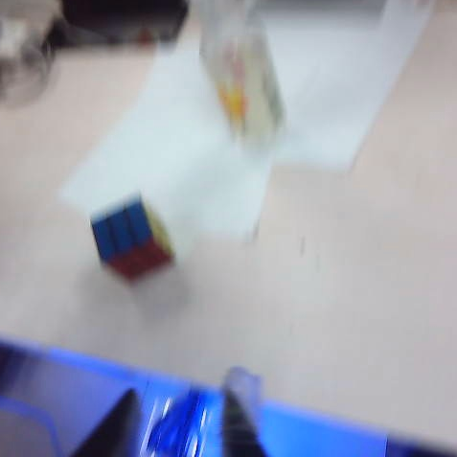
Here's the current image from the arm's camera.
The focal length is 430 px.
[request] Sideways, where's the cube compared to the fingertips? Tell me briefly.
[reply] Roughly 79mm left for the cube.
[request] What's the approach distance from the fingertips to the cube? Tell me briefly.
[reply] Looks like 277mm.
